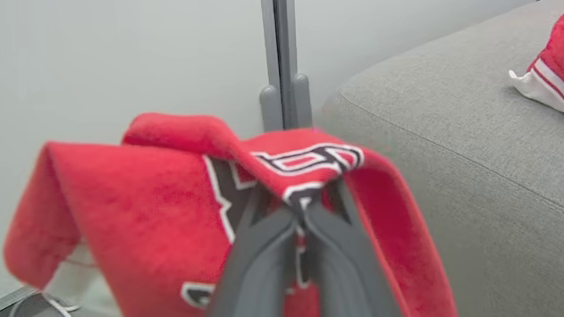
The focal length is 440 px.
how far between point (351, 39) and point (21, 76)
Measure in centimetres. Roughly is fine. It's about 61 centimetres.
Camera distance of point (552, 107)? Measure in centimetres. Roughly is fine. Estimated at 43 centimetres.
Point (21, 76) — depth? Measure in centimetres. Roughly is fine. 57 centimetres from the camera.
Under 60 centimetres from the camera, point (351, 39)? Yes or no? No
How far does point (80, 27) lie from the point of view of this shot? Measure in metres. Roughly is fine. It's 0.59 metres away.
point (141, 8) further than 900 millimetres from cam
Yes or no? No
